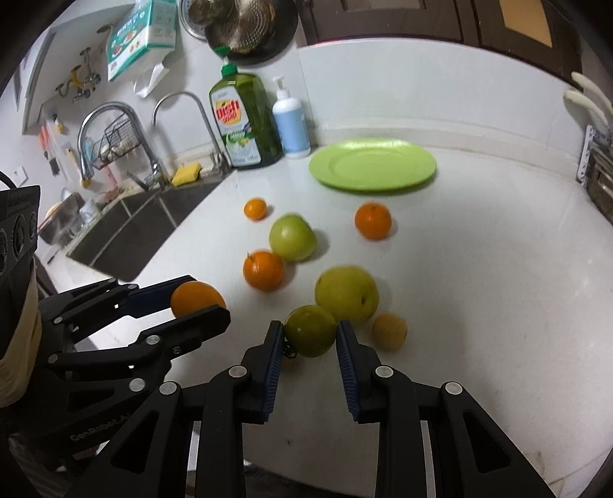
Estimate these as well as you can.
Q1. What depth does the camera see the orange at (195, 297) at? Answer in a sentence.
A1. The camera sees the orange at (195, 297) at a depth of 12.6 cm.

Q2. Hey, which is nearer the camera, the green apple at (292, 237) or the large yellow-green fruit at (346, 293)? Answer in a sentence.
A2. Of the green apple at (292, 237) and the large yellow-green fruit at (346, 293), the lower depth value goes to the large yellow-green fruit.

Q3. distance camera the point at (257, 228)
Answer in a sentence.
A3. From the lens, the point at (257, 228) is about 32.3 cm away.

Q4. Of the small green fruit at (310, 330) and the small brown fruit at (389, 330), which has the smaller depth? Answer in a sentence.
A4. In the comparison between the small green fruit at (310, 330) and the small brown fruit at (389, 330), the closer to the camera is the small green fruit.

